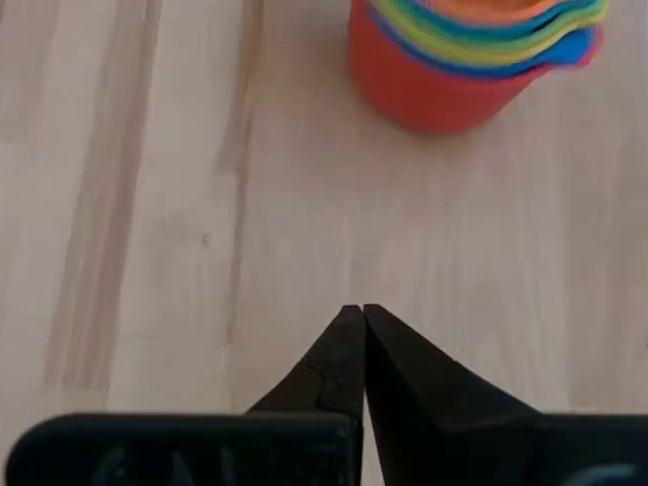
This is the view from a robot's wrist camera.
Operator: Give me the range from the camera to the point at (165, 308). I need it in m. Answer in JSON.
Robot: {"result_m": 0.180}
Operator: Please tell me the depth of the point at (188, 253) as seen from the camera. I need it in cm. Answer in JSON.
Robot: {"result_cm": 18.4}
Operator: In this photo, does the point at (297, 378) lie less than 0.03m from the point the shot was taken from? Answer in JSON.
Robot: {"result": false}
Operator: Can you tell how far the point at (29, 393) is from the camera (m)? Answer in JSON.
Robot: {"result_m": 0.170}
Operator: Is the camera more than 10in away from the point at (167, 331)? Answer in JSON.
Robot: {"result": false}
